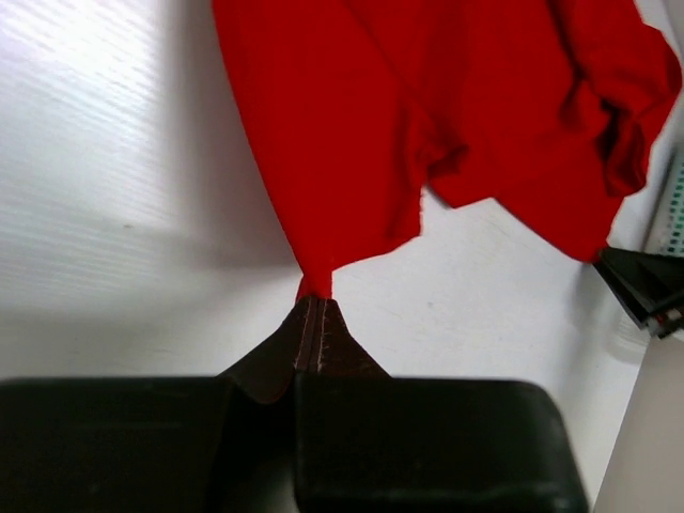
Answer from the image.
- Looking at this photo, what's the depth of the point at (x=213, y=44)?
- Approximately 182 millimetres.
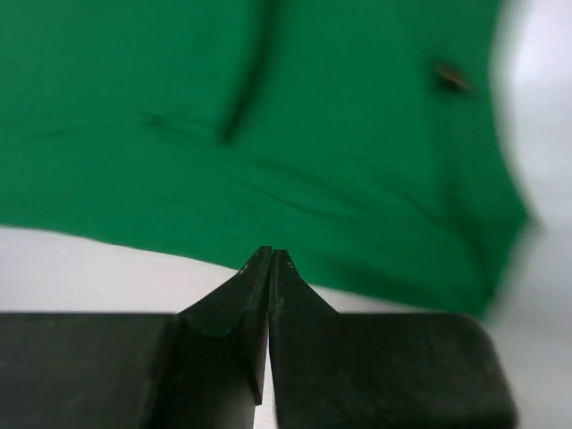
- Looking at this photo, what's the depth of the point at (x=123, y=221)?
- Approximately 291 millimetres.
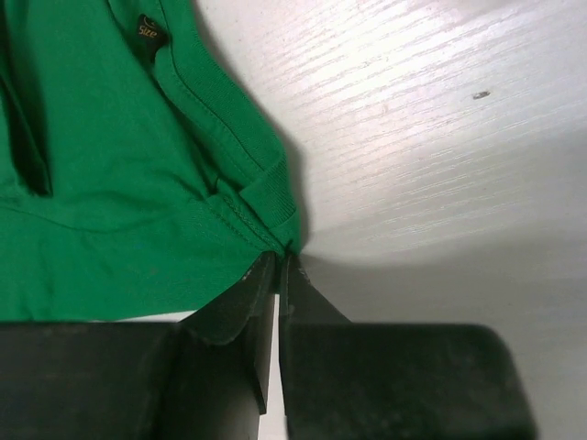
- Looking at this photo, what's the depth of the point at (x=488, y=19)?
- Approximately 100 millimetres.
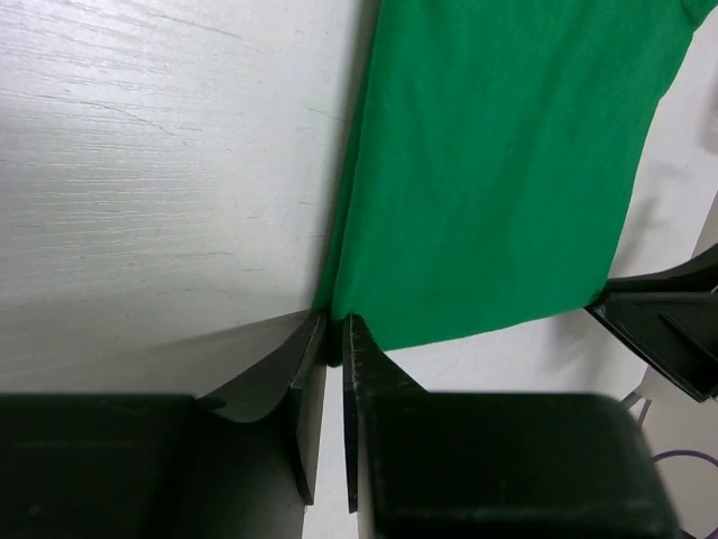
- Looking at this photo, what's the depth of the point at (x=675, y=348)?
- Approximately 274 millimetres.
